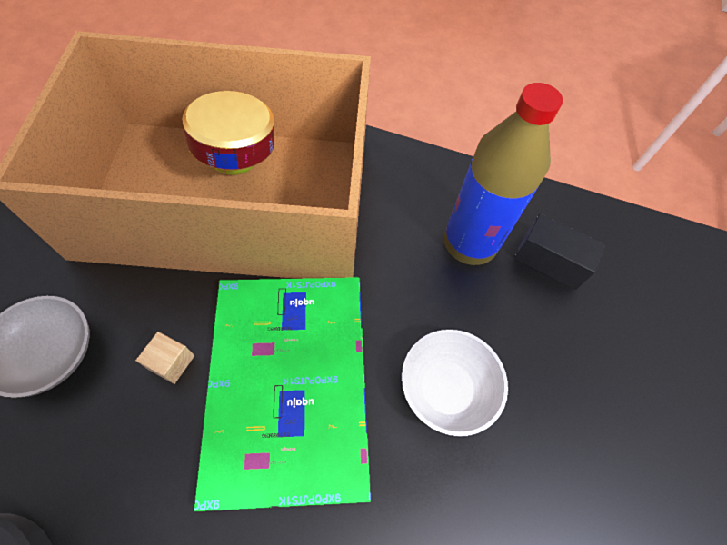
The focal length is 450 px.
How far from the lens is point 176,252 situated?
441 millimetres

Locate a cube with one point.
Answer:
[165,357]

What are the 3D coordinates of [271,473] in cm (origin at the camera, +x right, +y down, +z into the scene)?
(-7.6, 16.7, 37.4)

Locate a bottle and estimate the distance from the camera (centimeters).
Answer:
[502, 177], 36.9 centimeters

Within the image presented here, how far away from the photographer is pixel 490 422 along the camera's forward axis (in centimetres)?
38.3

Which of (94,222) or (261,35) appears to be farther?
(261,35)

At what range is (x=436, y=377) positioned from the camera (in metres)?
0.43

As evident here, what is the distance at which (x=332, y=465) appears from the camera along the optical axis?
379mm

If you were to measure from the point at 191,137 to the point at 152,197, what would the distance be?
0.262 feet

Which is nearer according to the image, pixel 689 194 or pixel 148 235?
pixel 148 235

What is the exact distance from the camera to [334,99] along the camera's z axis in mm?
504

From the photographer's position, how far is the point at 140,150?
21.24 inches

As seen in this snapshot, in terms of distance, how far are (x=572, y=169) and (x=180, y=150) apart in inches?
52.04

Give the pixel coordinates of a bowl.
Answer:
(454, 382)

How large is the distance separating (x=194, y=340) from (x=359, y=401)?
0.17m

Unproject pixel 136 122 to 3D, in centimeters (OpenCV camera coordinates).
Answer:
(-27.8, -18.5, 55.4)

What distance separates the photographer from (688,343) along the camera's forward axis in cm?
46.1

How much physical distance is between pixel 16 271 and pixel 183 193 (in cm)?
18.2

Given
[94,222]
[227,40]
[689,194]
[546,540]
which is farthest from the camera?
[227,40]

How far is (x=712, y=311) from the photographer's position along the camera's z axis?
1.576 ft
